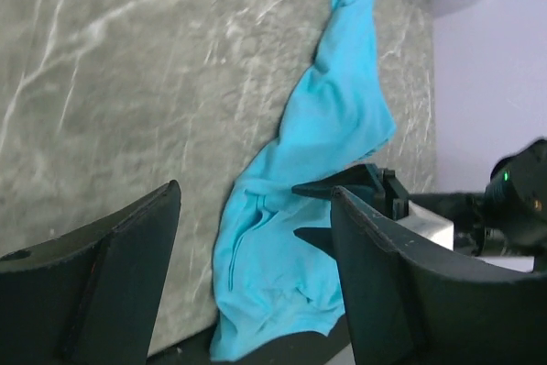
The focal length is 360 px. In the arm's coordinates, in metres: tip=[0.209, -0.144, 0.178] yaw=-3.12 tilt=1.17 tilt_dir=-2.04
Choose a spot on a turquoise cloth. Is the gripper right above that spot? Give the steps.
Turquoise cloth: pixel (276, 283)
Going straight down, the gripper lands at: (93, 184)
Offset right in the image: about 0.196 m
Offset up in the image: about -0.111 m
Image right, in the arm's axes = (cos(yaw), sin(yaw)) = (cos(-3.12), sin(-3.12)) = (-1.000, -0.022)
Image up, in the arm's axes = (-sin(yaw), cos(yaw)) = (0.022, -1.000)
Move = offset right * image right + offset up * image up = 0.196 * (-1.000, -0.022) + (-0.111) * (0.022, -1.000) = (-0.198, 0.107) m
Goal = tip + move = (0.209, -0.144) + (-0.198, 0.107) = (0.011, -0.037) m
Distance to move = sqrt((-0.198)^2 + 0.107^2) = 0.225 m
Lined up (within 0.02 m)? 0.225 >= 0.02, so no
